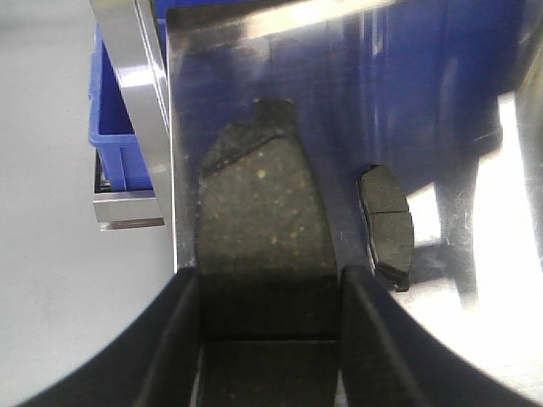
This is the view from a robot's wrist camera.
Prompt: Which one is less deep in the scene, the point at (253,99) or the point at (269,295)?
Response: The point at (269,295)

Prompt: So how far away from us is the point at (424,364) in this picture in millimetres? A rough figure will do.
Response: 77 mm

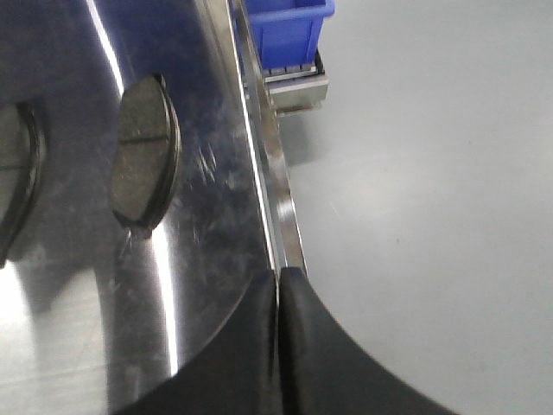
Prompt: Which one is less deep in the scene, the point at (341,162) or the point at (391,257)?
Response: The point at (391,257)

Prompt: So how far away from us is the point at (163,264) in this picture in millimetres? A rough figure will do.
Response: 241 mm

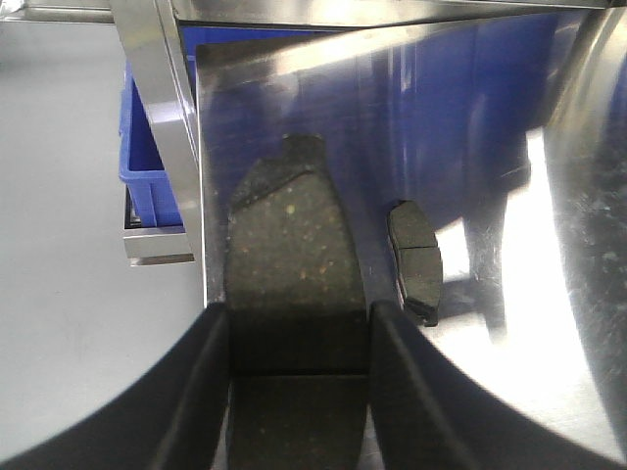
Prompt: Which one is less deep in the scene, the point at (60,359) or the point at (490,43)?
Response: The point at (490,43)

Prompt: So how far away from us is the point at (575,393) in this picture in millimetres? A rough figure will do.
Response: 328 mm

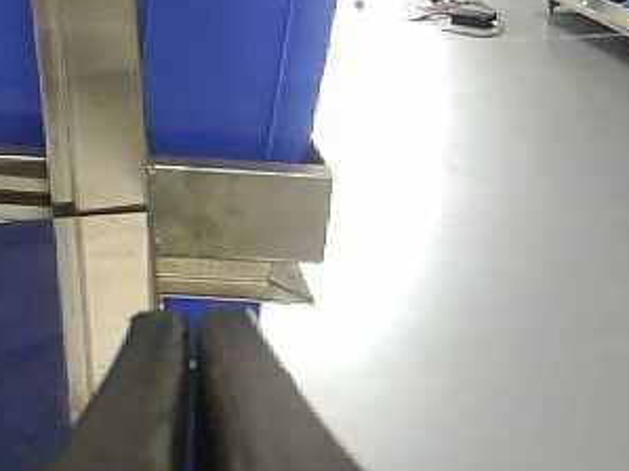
Prompt: Which one is less deep in the scene, the point at (421,387) or the point at (36,234)?
Response: The point at (36,234)

Prompt: So how far away from us is the point at (215,375) in this picture in millimetres? A rough figure will do.
Response: 101 mm

